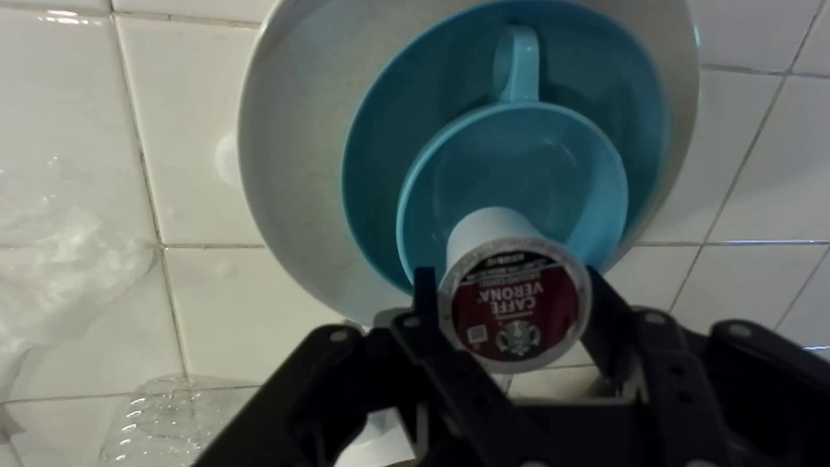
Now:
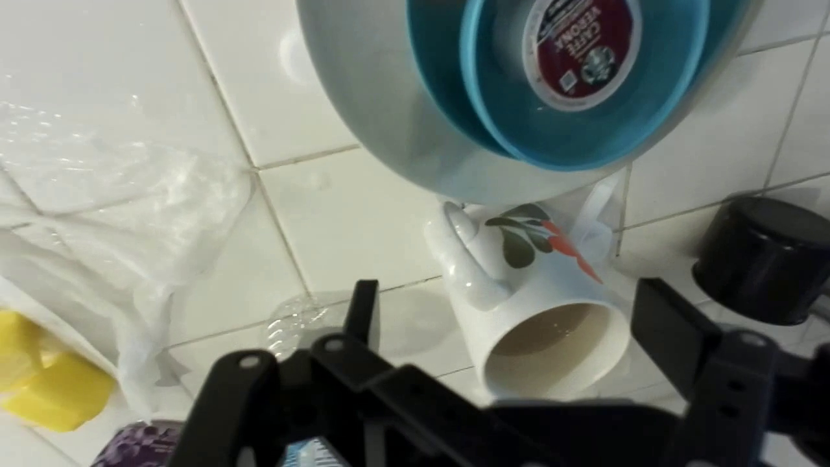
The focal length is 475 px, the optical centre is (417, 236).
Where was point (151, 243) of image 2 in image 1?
[22, 294]
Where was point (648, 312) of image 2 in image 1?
on the gripper
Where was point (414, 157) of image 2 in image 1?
[321, 274]
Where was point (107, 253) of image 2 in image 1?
out of view
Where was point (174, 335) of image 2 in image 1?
[17, 391]
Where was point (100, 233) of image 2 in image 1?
out of view
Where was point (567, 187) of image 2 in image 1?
hidden
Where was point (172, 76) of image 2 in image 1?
[98, 145]
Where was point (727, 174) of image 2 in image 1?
hidden
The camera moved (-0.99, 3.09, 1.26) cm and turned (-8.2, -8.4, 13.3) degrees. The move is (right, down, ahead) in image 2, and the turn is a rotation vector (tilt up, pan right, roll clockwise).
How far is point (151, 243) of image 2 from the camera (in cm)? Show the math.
In image 1: (22, 294)
Lens distortion: small
With the camera's turn undone = (22, 294) rotated by (8.2, 8.4, -13.3) degrees = (146, 295)
Disparity in y = 295 − 243 = 52 px
Pixels from centre = 295 − 236 = 59 px
Depth = (focal length × move down − pixels from centre × move ahead) ÷ disparity = (475 × 3.09 − 59 × 1.26) ÷ 52 = (1467.75 − 74.34) ÷ 52 = 1393.41 ÷ 52 = 26.8 cm
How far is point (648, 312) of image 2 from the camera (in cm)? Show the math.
In image 1: it moves with the camera, so can't triangulate
Depth by eye ≈ 14.9 cm
